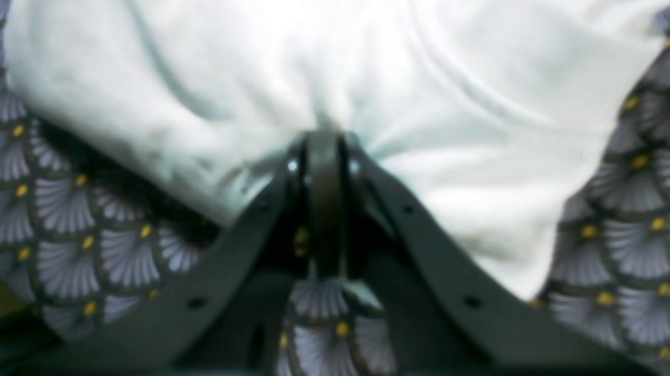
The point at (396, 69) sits 5 in from the camera.
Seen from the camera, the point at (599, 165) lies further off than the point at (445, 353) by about 4 in.
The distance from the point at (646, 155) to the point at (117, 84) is 9 in.
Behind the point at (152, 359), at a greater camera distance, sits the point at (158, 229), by 4 in.
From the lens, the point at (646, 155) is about 6 in away.
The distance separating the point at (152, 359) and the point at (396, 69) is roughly 5 in.
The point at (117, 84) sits 5 in from the camera.
